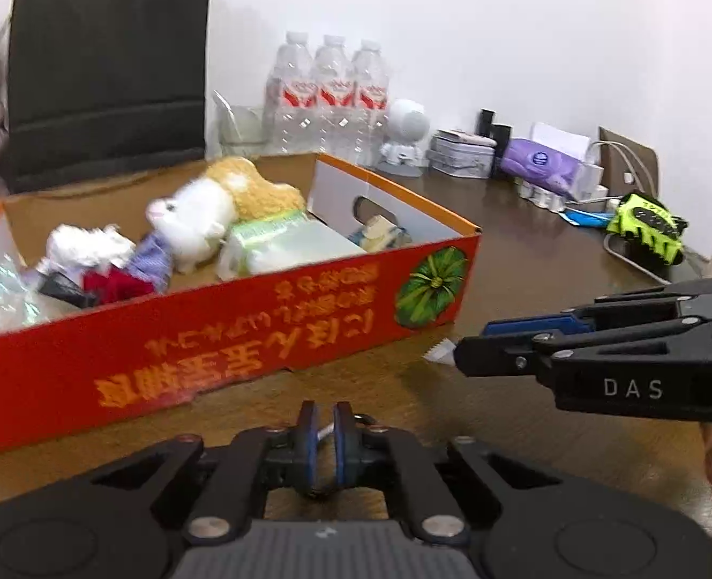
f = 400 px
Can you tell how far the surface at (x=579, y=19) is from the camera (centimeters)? 75.2 cm.
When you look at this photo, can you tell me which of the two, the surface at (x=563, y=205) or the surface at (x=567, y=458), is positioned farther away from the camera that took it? The surface at (x=563, y=205).
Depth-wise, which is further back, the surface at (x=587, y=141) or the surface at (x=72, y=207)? The surface at (x=587, y=141).
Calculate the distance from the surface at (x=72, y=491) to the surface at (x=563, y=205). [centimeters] 73.6 cm.
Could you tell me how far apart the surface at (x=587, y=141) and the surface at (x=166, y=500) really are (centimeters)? 77.7 cm.
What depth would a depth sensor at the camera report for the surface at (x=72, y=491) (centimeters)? 5.5 cm.
